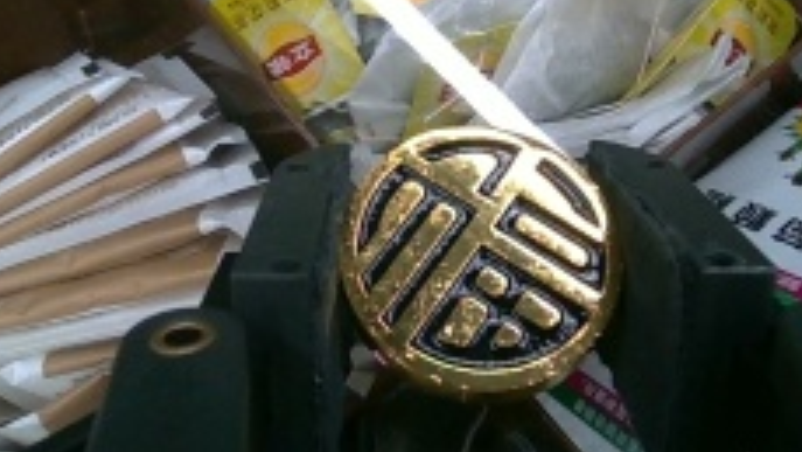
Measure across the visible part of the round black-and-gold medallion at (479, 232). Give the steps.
True size ≈ 3.0 cm
Opposite edges: (479, 131), (479, 394)
Size in pixels = 394 - 131 = 263 px
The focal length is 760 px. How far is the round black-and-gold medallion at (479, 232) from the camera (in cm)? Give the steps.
Distance = focal length · true size / size in pixels = 760 · 3.0 / 263 = 8.7 cm
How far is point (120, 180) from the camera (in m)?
0.139
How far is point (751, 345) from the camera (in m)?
0.071
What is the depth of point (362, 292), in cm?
8.5
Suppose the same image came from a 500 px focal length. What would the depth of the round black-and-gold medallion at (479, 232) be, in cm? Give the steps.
Distance = focal length · true size / size in pixels = 500 · 3.0 / 263 = 5.7 cm
